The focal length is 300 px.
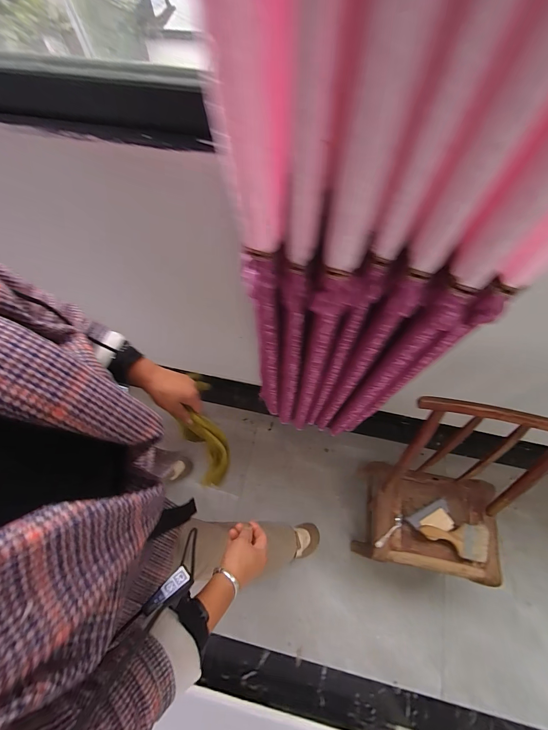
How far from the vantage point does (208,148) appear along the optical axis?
42.6cm

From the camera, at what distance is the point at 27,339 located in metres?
0.208

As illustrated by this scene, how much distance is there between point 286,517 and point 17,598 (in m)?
1.156

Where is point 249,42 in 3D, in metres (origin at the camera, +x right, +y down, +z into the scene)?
(-0.014, -0.188, 0.177)

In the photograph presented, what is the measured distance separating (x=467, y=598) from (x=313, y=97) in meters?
1.495

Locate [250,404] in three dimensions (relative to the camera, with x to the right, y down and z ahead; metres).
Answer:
(-0.105, 0.179, 1.383)

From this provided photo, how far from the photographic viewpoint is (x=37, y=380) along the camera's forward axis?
0.203 metres

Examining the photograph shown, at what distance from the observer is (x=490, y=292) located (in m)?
0.324

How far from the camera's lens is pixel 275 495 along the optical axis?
1225mm

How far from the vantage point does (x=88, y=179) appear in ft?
1.785

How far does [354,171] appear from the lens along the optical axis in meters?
0.225

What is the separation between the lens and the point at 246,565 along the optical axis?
48.4 cm

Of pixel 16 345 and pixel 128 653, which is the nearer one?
pixel 16 345

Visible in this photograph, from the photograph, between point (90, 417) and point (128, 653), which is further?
point (128, 653)

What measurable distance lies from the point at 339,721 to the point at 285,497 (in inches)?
26.28

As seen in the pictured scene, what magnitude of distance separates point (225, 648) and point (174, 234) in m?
1.386

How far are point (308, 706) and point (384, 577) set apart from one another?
0.459 metres

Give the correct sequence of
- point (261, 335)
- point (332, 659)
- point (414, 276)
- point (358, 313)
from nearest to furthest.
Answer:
point (414, 276)
point (358, 313)
point (261, 335)
point (332, 659)

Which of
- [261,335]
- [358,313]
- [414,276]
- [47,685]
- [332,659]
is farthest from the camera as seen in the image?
[332,659]

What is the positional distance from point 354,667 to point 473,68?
1468 millimetres

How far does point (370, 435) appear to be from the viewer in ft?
4.355

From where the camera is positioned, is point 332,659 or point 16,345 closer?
point 16,345

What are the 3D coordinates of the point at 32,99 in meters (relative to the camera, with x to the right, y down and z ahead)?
(-0.331, -0.364, 0.416)
